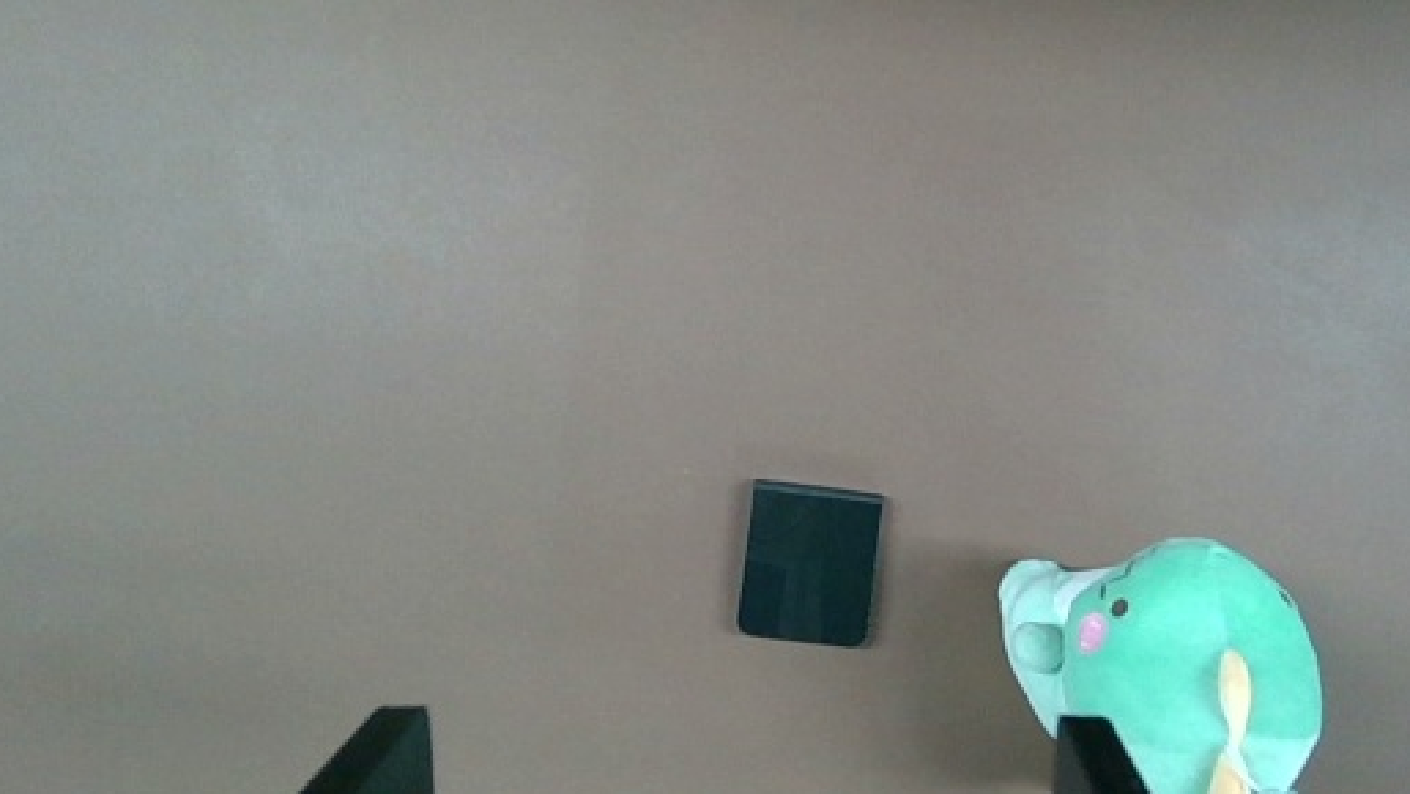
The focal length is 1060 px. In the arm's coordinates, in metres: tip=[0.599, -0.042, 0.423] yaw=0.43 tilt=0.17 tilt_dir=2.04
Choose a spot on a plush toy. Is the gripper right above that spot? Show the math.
Plush toy: at (1184, 644)
Spot straight below the gripper: (802, 501)
Error right in the picture ≈ 0.153 m
Error up in the picture ≈ -0.044 m
Picture right, in the arm's axes = (cos(yaw), sin(yaw)) = (cos(0.43), sin(0.43)) = (0.909, 0.417)
Picture up, in the arm's axes = (-sin(yaw), cos(yaw)) = (-0.417, 0.909)
Move = error right × picture right + error up × picture up = 0.153 × (0.909, 0.417) + (-0.044) × (-0.417, 0.909) = (0.157, 0.024) m
Target = tip + move = (0.599, -0.042) + (0.157, 0.024) = (0.756, -0.018) m
Distance to move = √(0.157² + 0.024²) = 0.159 m
Lined up (within 0.02 m)? 0.159 ≥ 0.02, so no
